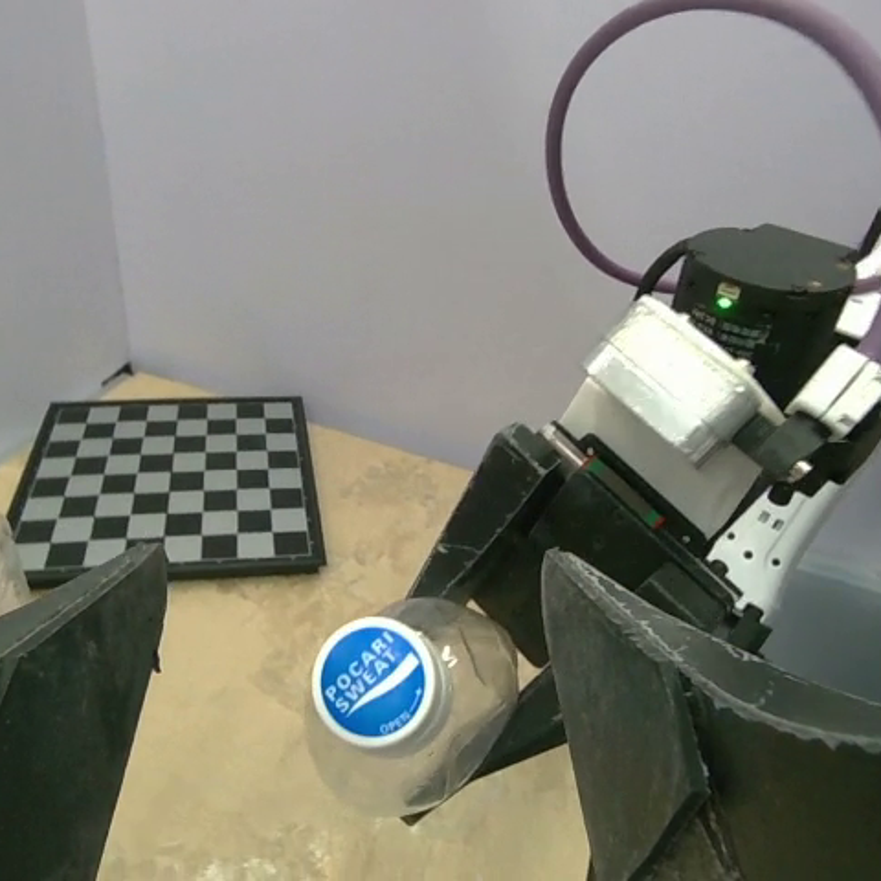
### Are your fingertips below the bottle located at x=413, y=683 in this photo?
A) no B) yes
A

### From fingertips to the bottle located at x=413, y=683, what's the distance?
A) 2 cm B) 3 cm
B

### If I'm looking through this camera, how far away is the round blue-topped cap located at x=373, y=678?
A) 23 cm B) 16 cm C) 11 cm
B

